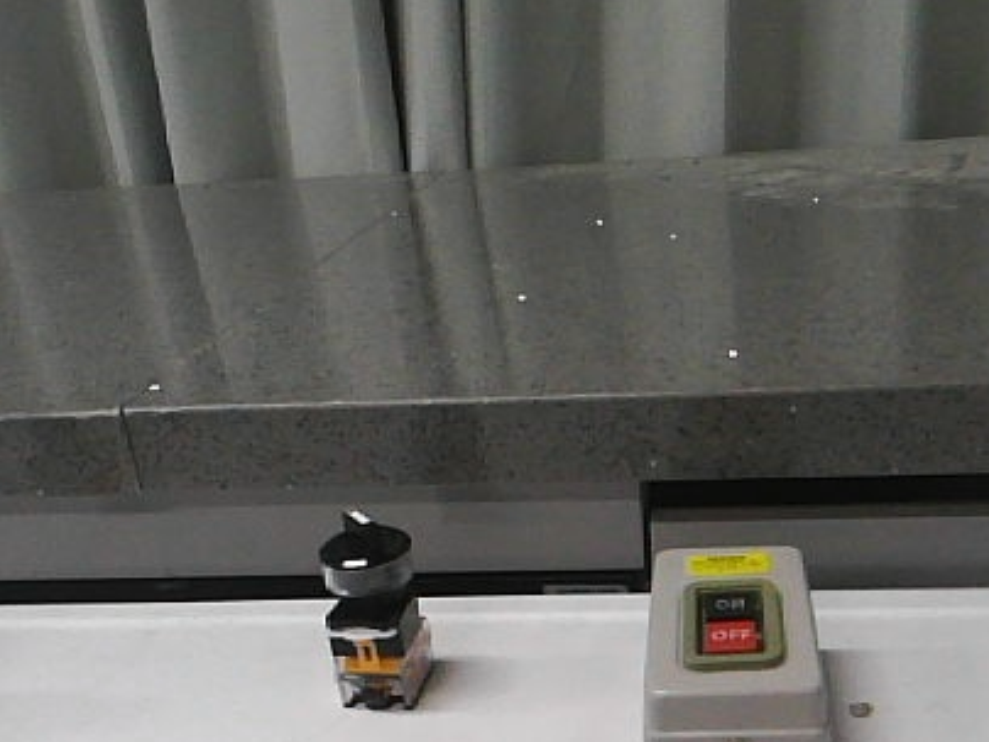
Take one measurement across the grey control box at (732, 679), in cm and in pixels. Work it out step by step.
Physical size: about 5.6 cm
Endpoints: (645, 679), (823, 679)
Size in pixels = 823 - 645 = 178 px
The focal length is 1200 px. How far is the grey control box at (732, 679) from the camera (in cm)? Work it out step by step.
Distance = focal length * physical size / size in pixels = 1200 * 5.6 / 178 = 37.8 cm
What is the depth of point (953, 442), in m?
0.484
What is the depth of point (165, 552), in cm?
56.4
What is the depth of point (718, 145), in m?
1.079
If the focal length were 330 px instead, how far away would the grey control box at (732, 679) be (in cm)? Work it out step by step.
Distance = focal length * physical size / size in pixels = 330 * 5.6 / 178 = 10.4 cm
